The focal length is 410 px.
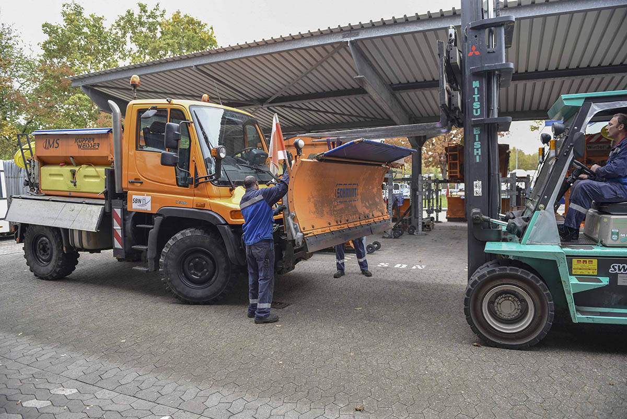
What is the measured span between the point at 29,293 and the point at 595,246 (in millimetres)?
7864

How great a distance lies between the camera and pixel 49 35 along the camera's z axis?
24625 mm

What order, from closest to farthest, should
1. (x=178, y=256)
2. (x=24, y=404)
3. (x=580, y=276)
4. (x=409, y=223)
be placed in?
(x=24, y=404)
(x=580, y=276)
(x=178, y=256)
(x=409, y=223)

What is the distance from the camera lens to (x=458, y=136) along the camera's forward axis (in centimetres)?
2989

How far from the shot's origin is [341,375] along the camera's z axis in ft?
12.3

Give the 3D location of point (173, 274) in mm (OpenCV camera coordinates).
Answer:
(-1957, 907, 5805)

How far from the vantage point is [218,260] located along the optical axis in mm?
5641

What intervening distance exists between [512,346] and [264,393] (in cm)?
251

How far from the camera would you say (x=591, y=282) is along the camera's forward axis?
12.9ft

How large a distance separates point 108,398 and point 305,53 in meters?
8.06

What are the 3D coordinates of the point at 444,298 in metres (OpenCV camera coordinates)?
(1.94, 1.31, 6.12)

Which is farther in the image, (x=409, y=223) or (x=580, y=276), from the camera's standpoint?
(x=409, y=223)

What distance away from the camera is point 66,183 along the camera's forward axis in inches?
285

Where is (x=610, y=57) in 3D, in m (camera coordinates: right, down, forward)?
(6.37, -3.25, 8.89)

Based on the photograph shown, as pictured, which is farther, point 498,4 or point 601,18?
point 601,18

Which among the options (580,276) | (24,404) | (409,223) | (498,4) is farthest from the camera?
(409,223)

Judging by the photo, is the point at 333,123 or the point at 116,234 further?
the point at 333,123

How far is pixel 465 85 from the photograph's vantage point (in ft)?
15.9

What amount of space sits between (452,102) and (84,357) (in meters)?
4.89

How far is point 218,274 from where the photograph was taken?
5.70 metres

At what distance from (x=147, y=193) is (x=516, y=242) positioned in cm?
493

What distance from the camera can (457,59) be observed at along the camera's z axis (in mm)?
4930

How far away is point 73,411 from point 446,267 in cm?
693
